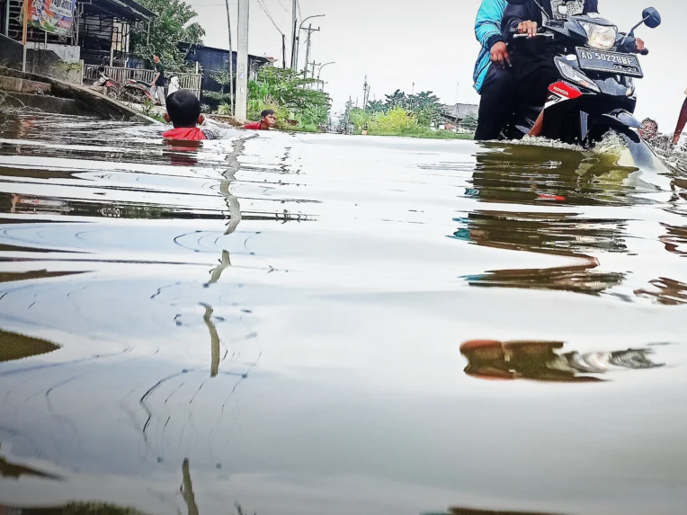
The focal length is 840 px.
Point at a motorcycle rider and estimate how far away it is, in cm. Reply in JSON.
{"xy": [494, 39], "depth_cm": 382.8}
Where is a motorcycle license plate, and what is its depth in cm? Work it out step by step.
Location: (609, 62)
Edge pixels: (575, 55), (642, 70)
Apparent span = √((642 − 575)² + (70 − 55)²) = 69 px
Actual span ≈ 26.4 cm
Depth = focal length × actual span ÷ apparent span = 840 × 26.4 ÷ 69 = 321.4 cm
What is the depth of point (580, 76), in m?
3.171
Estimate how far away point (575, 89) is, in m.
3.179
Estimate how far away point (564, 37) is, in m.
3.324
